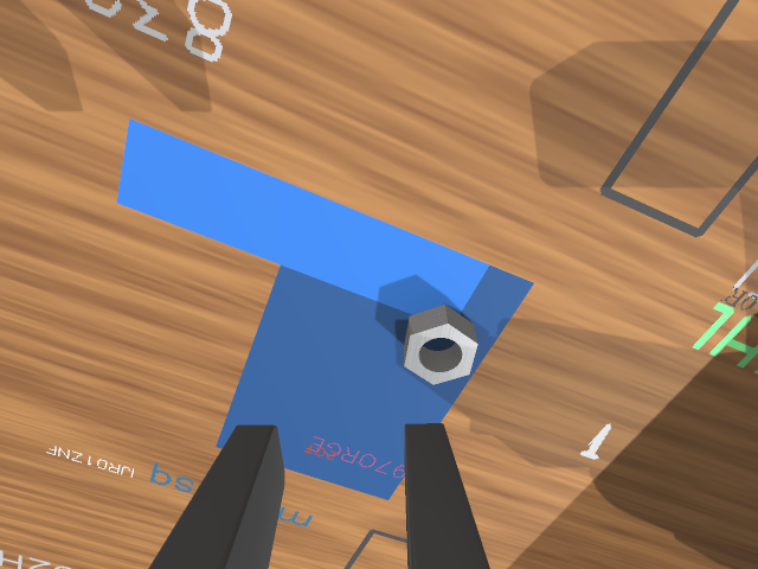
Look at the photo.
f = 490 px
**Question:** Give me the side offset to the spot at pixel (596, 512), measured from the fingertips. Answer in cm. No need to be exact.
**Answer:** 9 centimeters to the right

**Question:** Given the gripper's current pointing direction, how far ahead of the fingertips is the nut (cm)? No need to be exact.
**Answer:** roughly 5 centimeters

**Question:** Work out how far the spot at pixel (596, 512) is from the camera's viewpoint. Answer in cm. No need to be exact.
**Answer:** roughly 19 centimeters

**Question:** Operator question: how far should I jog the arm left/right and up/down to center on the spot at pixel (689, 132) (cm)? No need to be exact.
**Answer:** 8 centimeters to the right, 5 centimeters up

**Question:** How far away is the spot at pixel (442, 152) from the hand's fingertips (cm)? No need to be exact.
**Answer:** roughly 7 centimeters

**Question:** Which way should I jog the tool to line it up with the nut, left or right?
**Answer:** right

